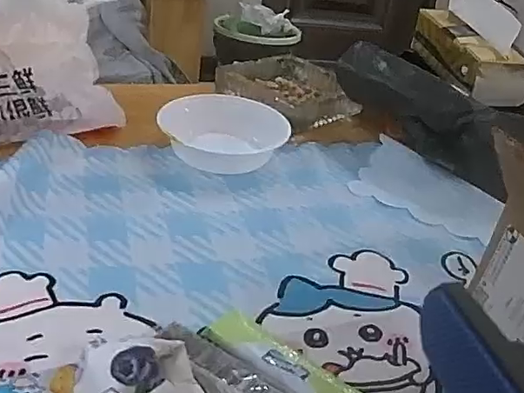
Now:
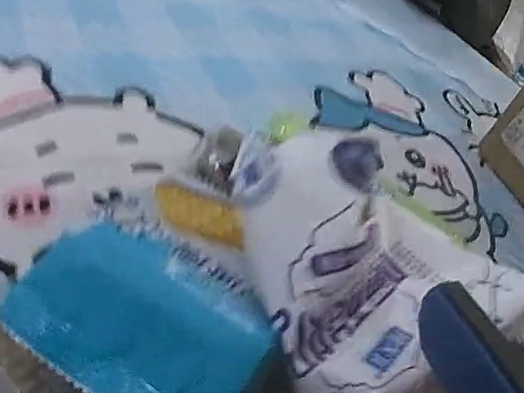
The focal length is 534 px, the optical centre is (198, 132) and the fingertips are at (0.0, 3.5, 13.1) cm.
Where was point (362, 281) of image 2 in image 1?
out of view
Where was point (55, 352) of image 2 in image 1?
out of view
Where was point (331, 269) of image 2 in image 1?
out of view
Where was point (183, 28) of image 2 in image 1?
[178, 238]
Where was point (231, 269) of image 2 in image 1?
out of view
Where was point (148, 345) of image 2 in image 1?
out of view
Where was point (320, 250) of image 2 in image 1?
out of view
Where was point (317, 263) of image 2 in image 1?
out of view
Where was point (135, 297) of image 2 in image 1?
out of view
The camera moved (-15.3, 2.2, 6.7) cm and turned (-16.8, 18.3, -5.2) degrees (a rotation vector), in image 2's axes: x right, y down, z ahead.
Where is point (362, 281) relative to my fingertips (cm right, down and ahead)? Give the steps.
Match in image 1: out of view, so can't triangulate
Depth by eye ≈ 14.6 cm
Right of the camera ≈ 4.8 cm
Down from the camera ≈ 4.3 cm
Offset = (right, down, depth) - fingertips = (4.8, 4.3, 14.6) - (0.0, 3.5, 13.1) = (4.8, 0.8, 1.5) cm
Between the fingers? maybe
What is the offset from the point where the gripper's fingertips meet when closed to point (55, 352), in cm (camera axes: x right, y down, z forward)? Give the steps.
Match in image 1: out of view, so can't triangulate
Depth by eye ≈ 13.1 cm
Right of the camera ≈ -3.8 cm
Down from the camera ≈ 5.9 cm
Offset = (right, down, depth) - fingertips = (-3.8, 5.9, 13.1) - (0.0, 3.5, 13.1) = (-3.8, 2.4, 0.0) cm
Between the fingers? no
